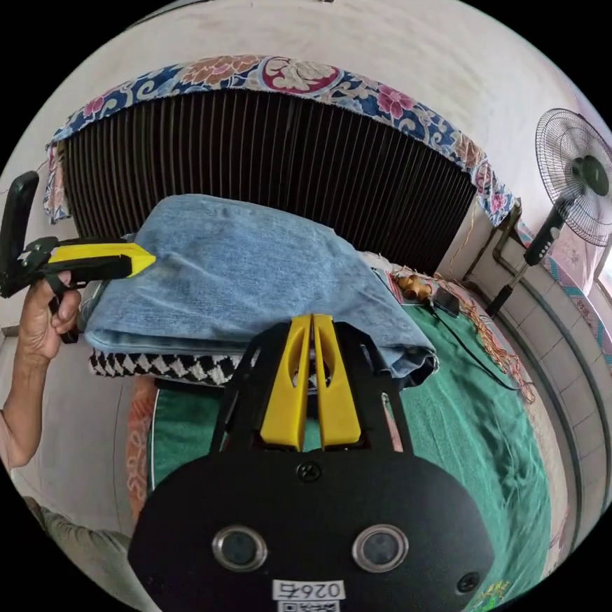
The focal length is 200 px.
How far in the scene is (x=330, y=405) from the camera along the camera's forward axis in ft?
0.22

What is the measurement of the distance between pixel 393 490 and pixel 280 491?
0.03 meters

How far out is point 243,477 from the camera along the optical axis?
0.129 ft

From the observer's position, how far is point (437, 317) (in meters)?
0.45

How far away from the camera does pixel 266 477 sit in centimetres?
4.0

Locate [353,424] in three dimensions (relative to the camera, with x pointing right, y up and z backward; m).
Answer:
(0.016, -0.041, -0.059)

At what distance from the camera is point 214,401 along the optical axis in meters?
0.21

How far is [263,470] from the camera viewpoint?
0.04 m

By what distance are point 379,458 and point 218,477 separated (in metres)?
0.05

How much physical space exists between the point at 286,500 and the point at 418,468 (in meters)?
0.04

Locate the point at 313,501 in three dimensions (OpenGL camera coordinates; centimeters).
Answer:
(0.1, -4.8, -3.3)

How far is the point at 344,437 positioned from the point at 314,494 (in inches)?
0.91

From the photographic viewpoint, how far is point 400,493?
32 millimetres

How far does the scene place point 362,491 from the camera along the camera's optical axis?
0.114ft

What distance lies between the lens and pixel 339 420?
61 mm

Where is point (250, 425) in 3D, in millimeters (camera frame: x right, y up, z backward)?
(-20, -42, -60)
